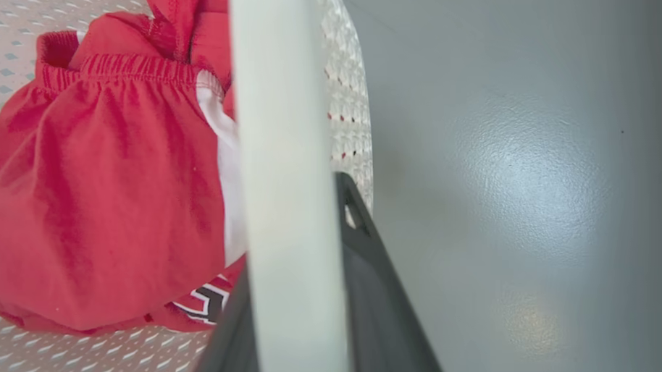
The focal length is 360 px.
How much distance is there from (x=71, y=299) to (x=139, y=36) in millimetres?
120

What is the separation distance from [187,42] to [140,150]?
0.054 m

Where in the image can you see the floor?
(564, 150)

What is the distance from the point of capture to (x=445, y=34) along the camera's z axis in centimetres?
18.2

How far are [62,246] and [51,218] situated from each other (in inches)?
0.52

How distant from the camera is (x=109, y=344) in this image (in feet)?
0.591

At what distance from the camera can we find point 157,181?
5.74 inches

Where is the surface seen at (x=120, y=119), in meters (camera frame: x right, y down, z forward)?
(-0.091, -0.029, 0.145)

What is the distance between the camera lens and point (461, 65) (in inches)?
7.18

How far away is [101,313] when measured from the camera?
147 millimetres

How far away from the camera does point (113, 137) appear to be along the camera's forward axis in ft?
0.468

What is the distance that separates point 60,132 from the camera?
148mm

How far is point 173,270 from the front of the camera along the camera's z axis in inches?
5.90

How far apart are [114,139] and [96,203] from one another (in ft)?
0.095

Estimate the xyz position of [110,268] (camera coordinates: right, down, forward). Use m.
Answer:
(-0.093, 0.035, 0.146)

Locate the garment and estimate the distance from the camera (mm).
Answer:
(101, 200), 145 mm

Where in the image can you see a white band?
(282, 113)
